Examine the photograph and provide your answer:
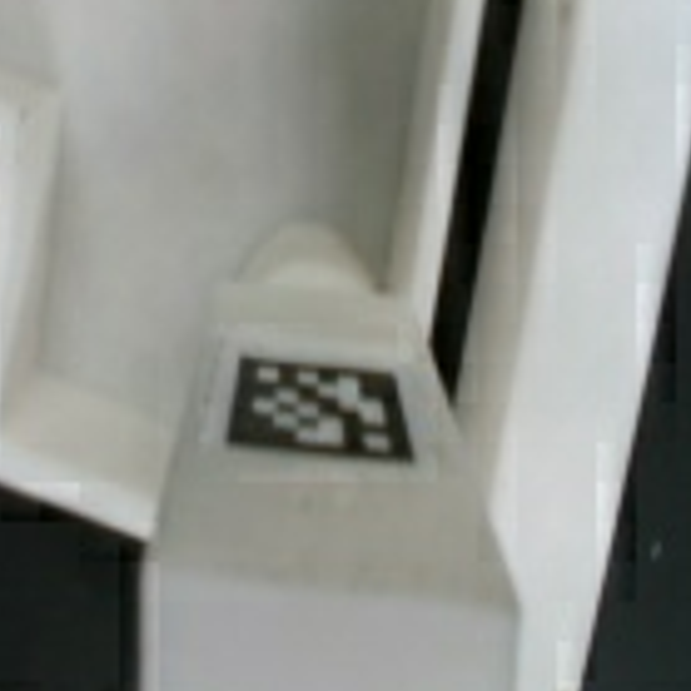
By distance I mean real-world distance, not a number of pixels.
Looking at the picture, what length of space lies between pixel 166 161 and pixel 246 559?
0.295 feet

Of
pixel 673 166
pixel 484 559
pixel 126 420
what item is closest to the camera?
pixel 484 559

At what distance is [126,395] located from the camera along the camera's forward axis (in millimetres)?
151

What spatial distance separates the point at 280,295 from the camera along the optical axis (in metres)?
0.11

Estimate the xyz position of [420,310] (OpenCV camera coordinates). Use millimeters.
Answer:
(12, -3, 127)

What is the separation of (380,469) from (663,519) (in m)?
0.11

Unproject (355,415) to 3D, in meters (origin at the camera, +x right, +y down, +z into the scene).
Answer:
(0.001, 0.004, 0.081)

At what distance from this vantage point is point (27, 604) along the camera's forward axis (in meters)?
0.16

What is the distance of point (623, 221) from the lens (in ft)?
0.41

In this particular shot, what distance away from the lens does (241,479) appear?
6.8 cm

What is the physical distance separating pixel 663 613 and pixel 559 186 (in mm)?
70

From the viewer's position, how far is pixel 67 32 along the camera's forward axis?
0.465 ft

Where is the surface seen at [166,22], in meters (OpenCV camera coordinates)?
(-0.033, -0.034, 0.143)

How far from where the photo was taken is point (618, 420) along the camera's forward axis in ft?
0.43

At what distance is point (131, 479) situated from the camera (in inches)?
5.15

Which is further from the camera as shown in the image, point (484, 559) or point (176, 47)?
point (176, 47)

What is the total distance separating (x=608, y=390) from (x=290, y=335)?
5.9 centimetres

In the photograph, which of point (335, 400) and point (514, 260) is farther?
point (514, 260)

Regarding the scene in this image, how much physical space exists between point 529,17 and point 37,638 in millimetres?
119

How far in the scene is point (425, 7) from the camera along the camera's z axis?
0.480ft

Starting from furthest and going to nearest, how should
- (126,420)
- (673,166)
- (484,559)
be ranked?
(126,420)
(673,166)
(484,559)

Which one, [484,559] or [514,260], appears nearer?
[484,559]
